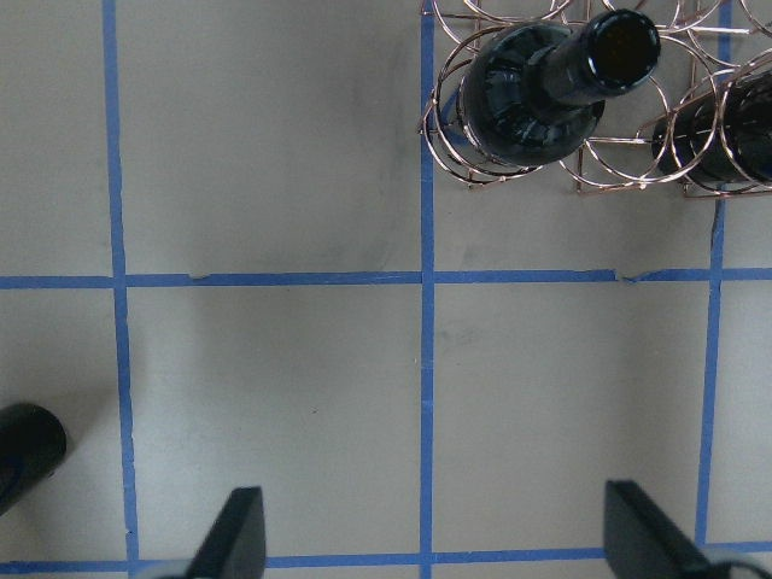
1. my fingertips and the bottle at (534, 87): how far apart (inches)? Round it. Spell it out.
seven inches
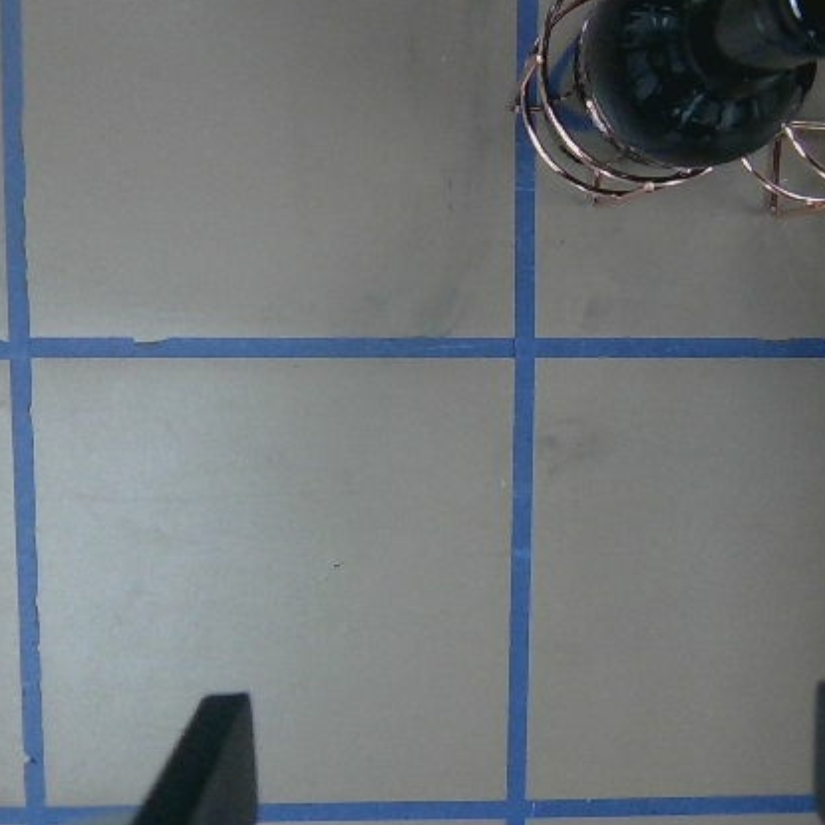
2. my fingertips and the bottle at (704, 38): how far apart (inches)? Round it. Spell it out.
seven inches
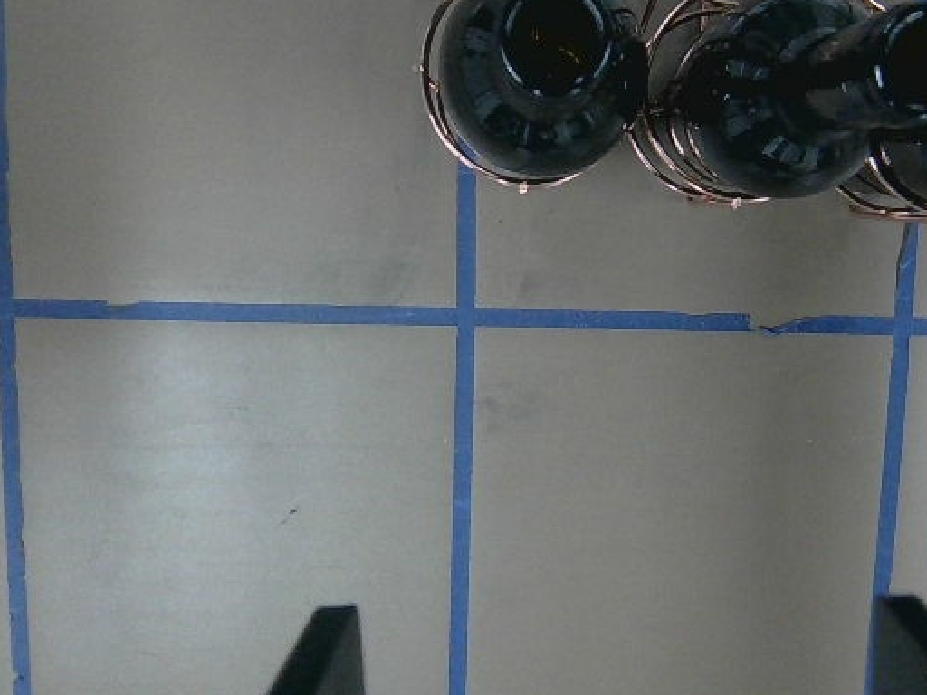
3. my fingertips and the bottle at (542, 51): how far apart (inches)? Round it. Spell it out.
five inches
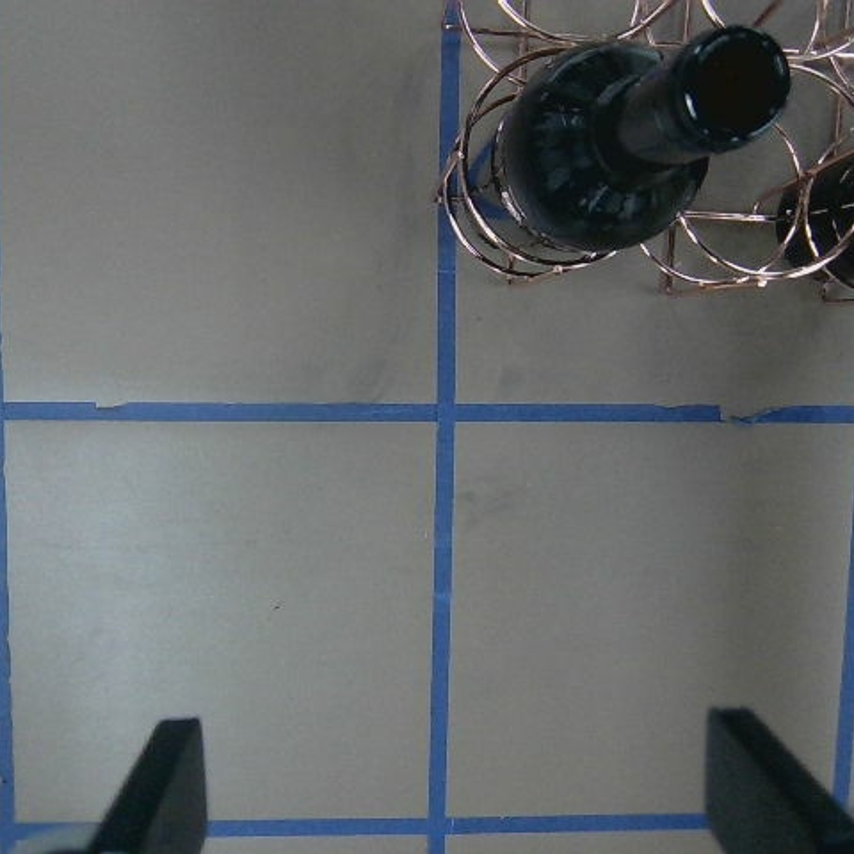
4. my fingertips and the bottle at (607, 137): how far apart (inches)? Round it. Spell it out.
seven inches
